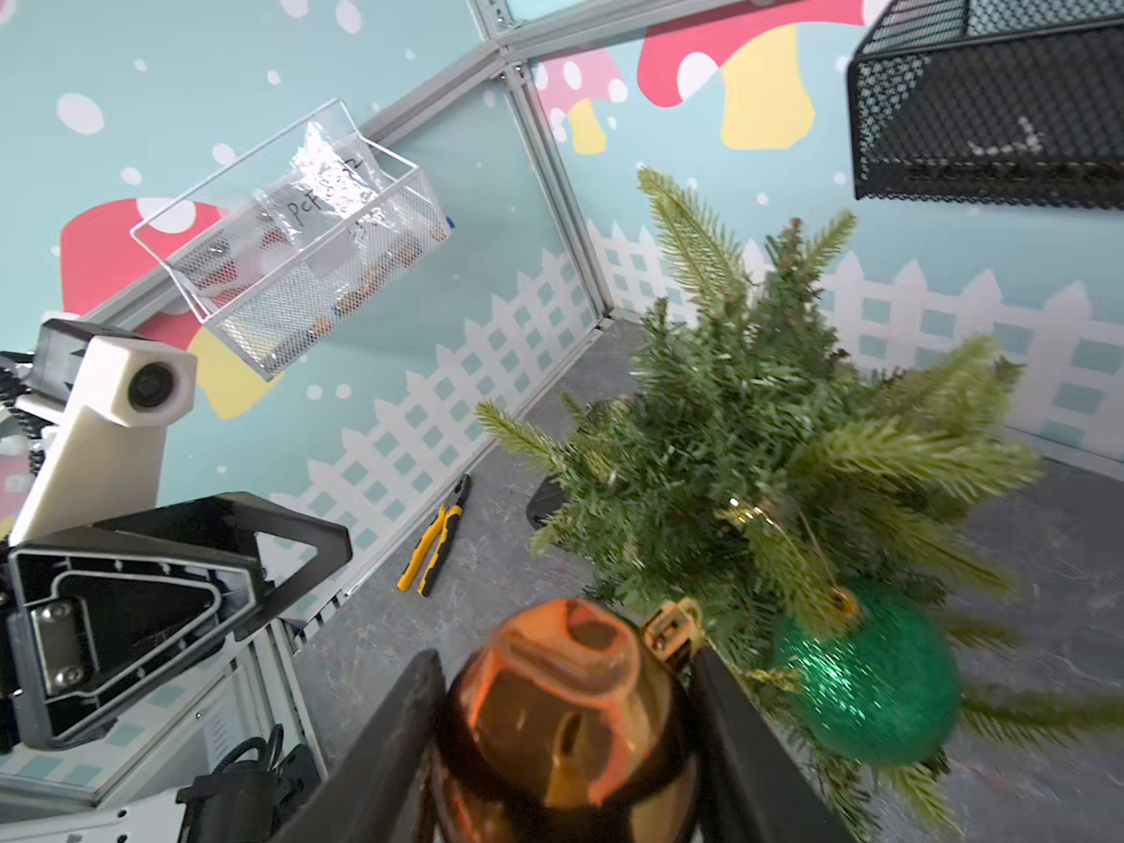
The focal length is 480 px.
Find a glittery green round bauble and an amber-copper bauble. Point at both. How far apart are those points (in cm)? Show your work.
Glittery green round bauble: at (879, 701), depth ≈ 15.7 cm
Amber-copper bauble: at (565, 748), depth ≈ 6.7 cm
Gap in the image plane ≈ 11.1 cm
Depth gap = 15.7 - 6.7 = 9.0 cm
Straight-line distance = √(gap in the image plane² + depth gap²) = √(11.1² + 9.0²) = 14.3 cm
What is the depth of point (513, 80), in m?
0.667
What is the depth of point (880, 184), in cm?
28.8
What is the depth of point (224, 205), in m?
0.514
